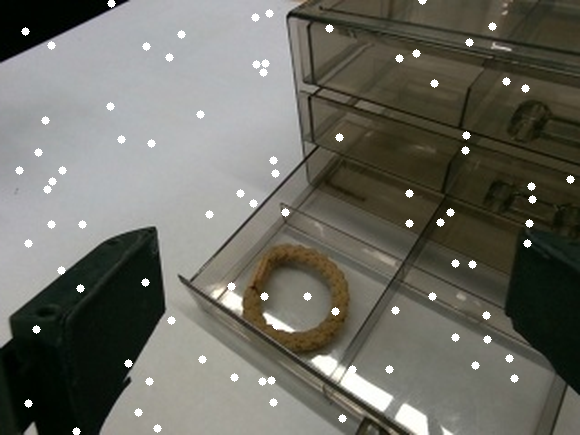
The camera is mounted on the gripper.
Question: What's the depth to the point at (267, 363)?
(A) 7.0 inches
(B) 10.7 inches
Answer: (A)

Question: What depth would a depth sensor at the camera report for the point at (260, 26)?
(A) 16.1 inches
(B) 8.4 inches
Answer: (A)

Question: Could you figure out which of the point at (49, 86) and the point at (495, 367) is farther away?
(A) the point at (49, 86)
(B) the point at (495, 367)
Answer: (A)

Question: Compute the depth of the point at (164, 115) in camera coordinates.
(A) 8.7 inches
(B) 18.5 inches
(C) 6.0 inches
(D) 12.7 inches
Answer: (D)

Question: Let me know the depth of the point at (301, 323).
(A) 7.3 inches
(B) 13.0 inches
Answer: (A)

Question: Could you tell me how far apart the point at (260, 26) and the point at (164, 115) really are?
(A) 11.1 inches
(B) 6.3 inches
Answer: (B)

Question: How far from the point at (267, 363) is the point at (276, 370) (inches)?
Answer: 0.2 inches

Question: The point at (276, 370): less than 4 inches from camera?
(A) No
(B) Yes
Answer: (A)

